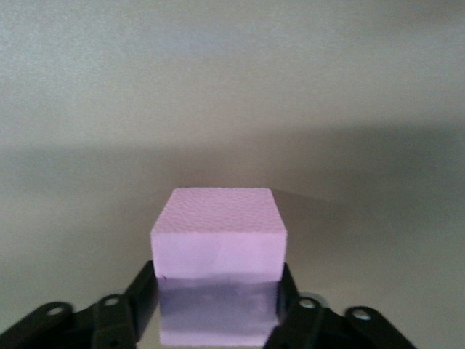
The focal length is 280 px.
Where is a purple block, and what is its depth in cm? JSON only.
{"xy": [219, 238], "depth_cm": 12.0}
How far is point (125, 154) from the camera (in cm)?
17.0
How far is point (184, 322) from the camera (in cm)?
13.2
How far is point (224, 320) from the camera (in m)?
0.134
